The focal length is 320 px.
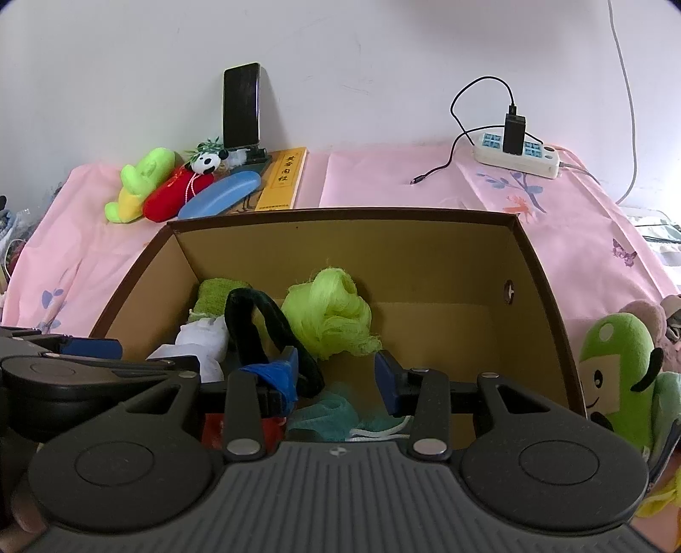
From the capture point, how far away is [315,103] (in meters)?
0.54

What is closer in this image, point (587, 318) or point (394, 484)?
point (394, 484)

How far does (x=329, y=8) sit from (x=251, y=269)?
47.2 cm

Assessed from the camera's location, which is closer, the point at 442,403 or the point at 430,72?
the point at 442,403

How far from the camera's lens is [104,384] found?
7.8cm

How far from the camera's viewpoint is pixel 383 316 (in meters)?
0.30

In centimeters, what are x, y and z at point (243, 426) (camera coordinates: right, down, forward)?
(-2.2, 3.3, 6.3)

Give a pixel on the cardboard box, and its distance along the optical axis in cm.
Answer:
(549, 298), 16.7 cm

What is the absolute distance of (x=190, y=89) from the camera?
49.9 cm

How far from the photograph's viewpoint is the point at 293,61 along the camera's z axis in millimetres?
475

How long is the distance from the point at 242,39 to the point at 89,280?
50.0cm

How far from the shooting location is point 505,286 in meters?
0.25

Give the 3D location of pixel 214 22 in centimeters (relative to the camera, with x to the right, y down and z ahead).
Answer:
(-23.2, -47.1, 40.5)

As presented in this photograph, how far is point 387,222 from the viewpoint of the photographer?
0.25 meters

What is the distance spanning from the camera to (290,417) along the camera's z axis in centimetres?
19.3

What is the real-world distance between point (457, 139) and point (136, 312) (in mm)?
591

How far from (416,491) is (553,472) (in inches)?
1.08

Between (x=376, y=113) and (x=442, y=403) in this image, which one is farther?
(x=376, y=113)
